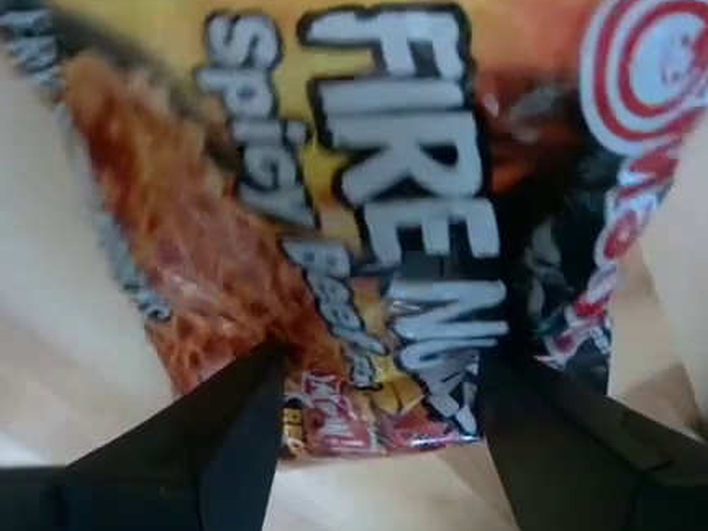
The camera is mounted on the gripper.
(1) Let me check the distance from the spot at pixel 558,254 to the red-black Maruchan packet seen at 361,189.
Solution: about 32 mm
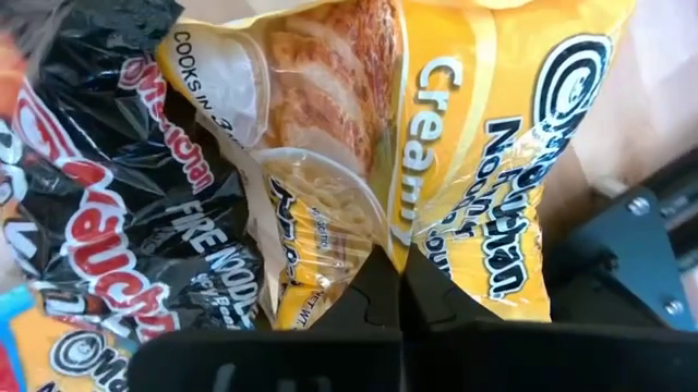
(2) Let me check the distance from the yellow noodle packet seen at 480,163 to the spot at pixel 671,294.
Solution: about 230 mm
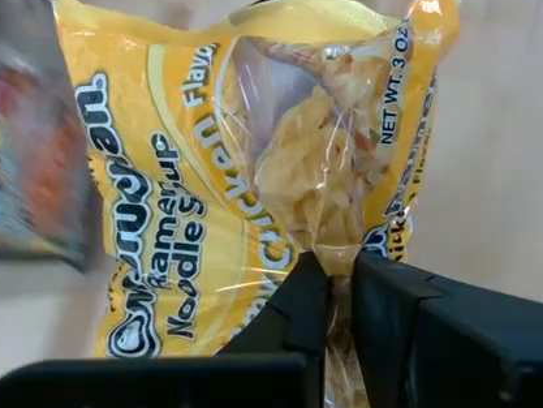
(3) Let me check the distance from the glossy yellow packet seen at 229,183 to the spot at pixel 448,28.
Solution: about 71 mm
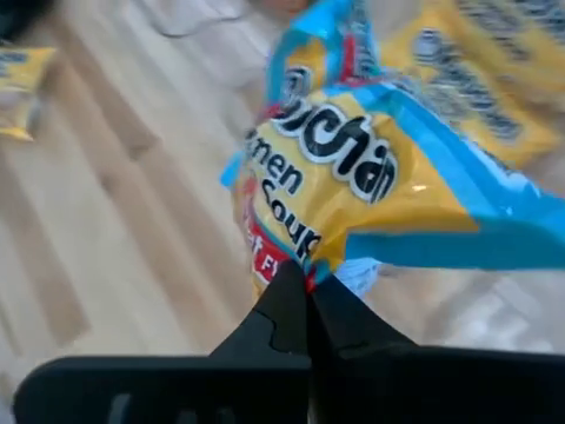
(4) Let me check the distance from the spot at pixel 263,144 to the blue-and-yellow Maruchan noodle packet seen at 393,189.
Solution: about 42 mm
